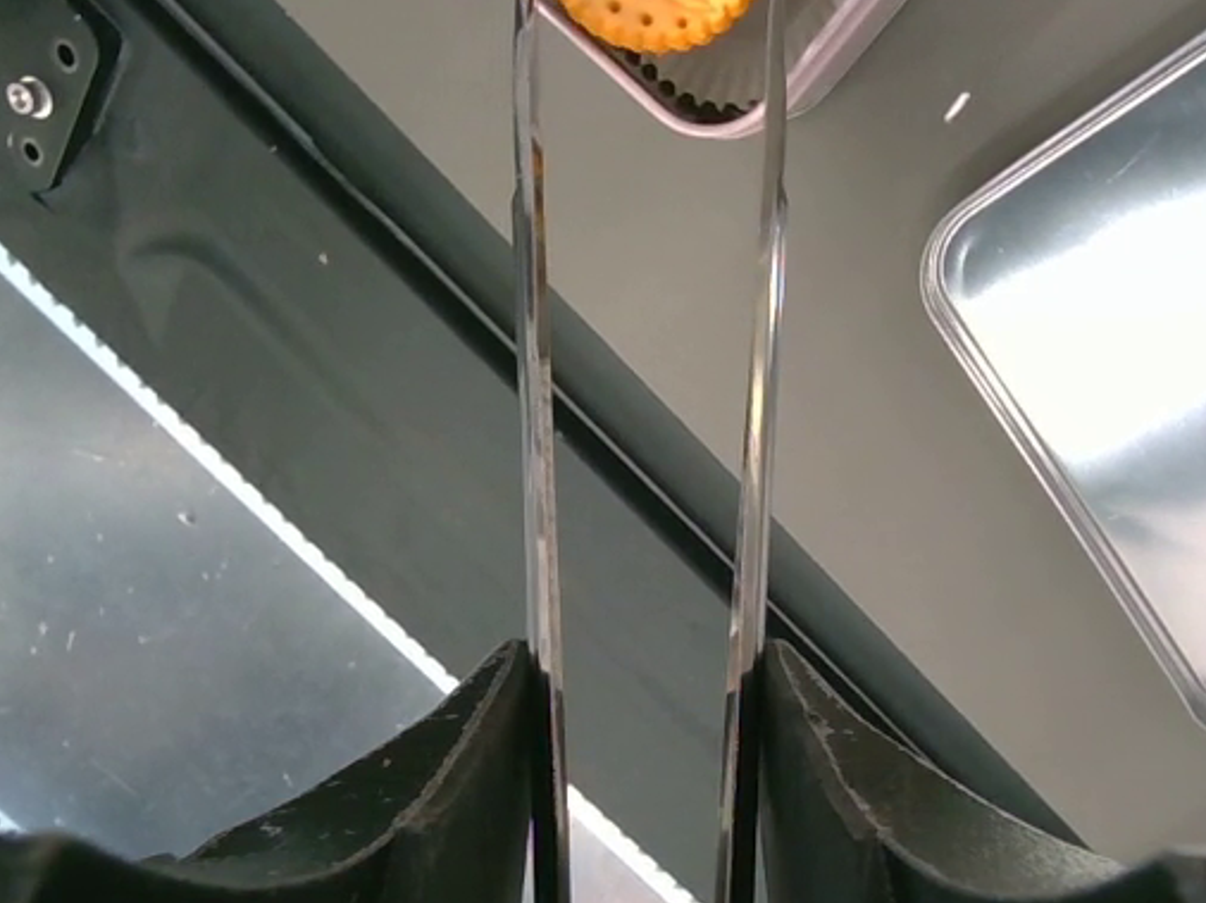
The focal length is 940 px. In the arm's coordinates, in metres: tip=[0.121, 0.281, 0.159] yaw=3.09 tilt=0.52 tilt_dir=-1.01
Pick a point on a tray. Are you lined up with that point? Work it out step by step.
Tray: at (1183, 301)
Where the gripper would land: (811, 386)
Offset right in the image ≈ 0.093 m
Offset up in the image ≈ 0.034 m
Image right, in the arm's axes = (cos(yaw), sin(yaw)) = (cos(3.09), sin(3.09)) = (-0.999, 0.052)
Image up, in the arm's axes = (-sin(yaw), cos(yaw)) = (-0.052, -0.999)
Move = offset right · image right + offset up · image up = 0.093 · (-0.999, 0.052) + 0.034 · (-0.052, -0.999) = (-0.095, -0.029) m
New position = tip + move = (0.121, 0.281) + (-0.095, -0.029) = (0.026, 0.252) m
Length of the move = √((-0.095)² + (-0.029)²) = 0.099 m
Lined up (within 0.02 m)? 0.099 ≥ 0.02, so no
